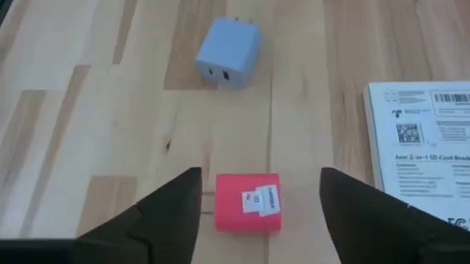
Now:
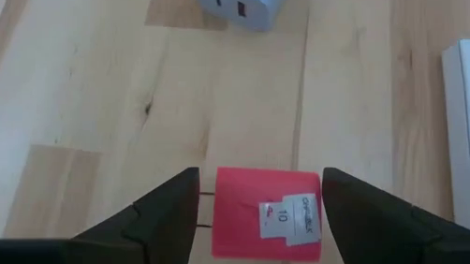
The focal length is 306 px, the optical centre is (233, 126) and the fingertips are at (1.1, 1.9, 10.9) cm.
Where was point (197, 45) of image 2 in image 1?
[198, 100]
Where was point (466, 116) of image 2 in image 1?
[375, 132]
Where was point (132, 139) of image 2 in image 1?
[158, 166]
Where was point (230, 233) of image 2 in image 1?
[225, 212]
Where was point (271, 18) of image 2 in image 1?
[245, 79]
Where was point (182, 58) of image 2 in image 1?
[189, 110]
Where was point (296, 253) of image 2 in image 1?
[266, 220]
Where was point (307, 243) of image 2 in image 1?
[272, 214]
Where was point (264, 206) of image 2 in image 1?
[245, 194]
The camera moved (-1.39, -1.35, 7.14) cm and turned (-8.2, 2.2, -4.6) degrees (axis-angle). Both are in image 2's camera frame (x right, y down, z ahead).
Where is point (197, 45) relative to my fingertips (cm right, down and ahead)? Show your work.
In image 1: (198, 100)
Lens distortion: small
Corrected for the turn = (198, 100) rotated by (8.2, -2.2, 4.6) degrees = (189, 52)
Parallax in x = 189 − 197 = -8 px, too small to triangulate
Depth ≈ 16.1 cm
Right of the camera = (x − centre x) × depth / focal length = (197 − 233) × 16.1 / 306 = -1.9 cm
Down from the camera = (y − centre y) × depth / focal length = (45 − 126) × 16.1 / 306 = -4.3 cm
Offset = (right, down, depth) − fingertips = (-1.9, -4.3, 16.1) − (1.1, 1.9, 10.9) = (-3.0, -6.2, 5.2) cm
Between the fingers? no
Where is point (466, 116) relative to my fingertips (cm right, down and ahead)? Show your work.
In image 1: (375, 132)
Lens distortion: small
Corrected for the turn = (375, 132) rotated by (8.2, -2.2, 4.6) degrees = (362, 99)
Parallax in x = 362 − 466 = -104 px
Pixels from centre = 362 − 233 = 129 px
Depth = (focal length × move right − pixels from centre × move ahead) / parallax = (306 × (-1.39) − 129 × 7.14) / (-104) = (-425.34 − 921.06) / (-104) = -1346.4 / (-104) = 12.9 cm
Right of the camera = (x − centre x) × depth / focal length = (466 − 233) × 12.9 / 306 = 9.8 cm
Down from the camera = (y − centre y) × depth / focal length = (116 − 126) × 12.9 / 306 = -0.4 cm
Offset = (right, down, depth) − fingertips = (9.8, -0.4, 12.9) − (1.1, 1.9, 10.9) = (8.7, -2.3, 2.0) cm
Between the fingers? no
